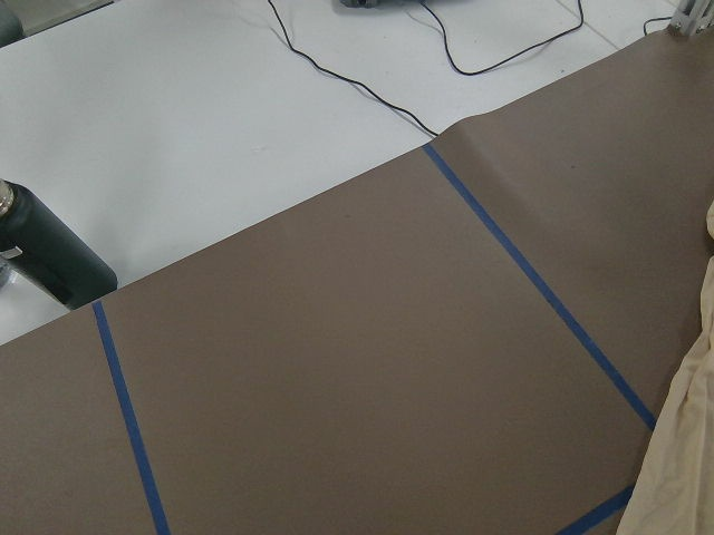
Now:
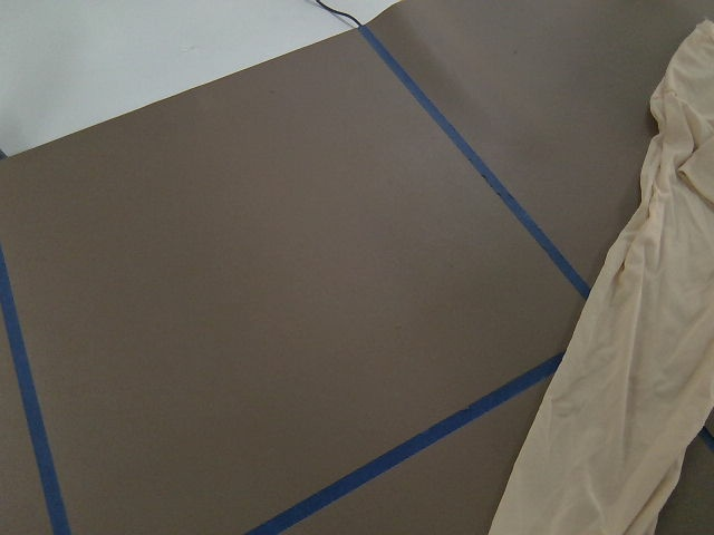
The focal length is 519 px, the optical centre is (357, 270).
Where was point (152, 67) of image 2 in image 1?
[230, 170]
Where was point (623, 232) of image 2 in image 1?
[685, 360]
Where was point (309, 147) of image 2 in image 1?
[385, 273]
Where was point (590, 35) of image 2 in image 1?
[646, 147]
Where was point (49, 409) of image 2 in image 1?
[174, 533]
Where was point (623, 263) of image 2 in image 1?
[686, 394]
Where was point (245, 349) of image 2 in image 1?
[340, 477]
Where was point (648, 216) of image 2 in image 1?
[709, 348]
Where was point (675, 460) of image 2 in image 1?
out of view
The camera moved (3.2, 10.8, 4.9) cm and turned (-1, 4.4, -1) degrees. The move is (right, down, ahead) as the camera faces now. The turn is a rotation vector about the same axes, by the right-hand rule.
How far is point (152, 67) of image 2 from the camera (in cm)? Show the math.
Match in image 1: (230, 170)
Lens distortion: small
With the camera's turn undone = (230, 170) rotated by (1, -4.4, 1) degrees = (188, 156)
Parallax in y = 156 - 67 = 89 px
Pixels from centre = 156 - 270 = -114 px
Depth = (focal length * move down - pixels from centre * move ahead) / parallax = (519 * 10.8 - (-114) * 4.9) / 89 = (5605.2 - (-558.6)) / 89 = 6163.8 / 89 = 69.3 cm
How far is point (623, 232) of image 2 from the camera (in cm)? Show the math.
Match in image 1: (685, 360)
Lens distortion: small
With the camera's turn undone = (685, 360) rotated by (1, -4.4, 1) degrees = (629, 352)
Parallax in y = 352 - 232 = 120 px
Pixels from centre = 352 - 270 = 82 px
Depth = (focal length * move down - pixels from centre * move ahead) / parallax = (519 * 10.8 - 82 * 4.9) / 120 = (5605.2 - 401.8) / 120 = 5203.4 / 120 = 43.4 cm
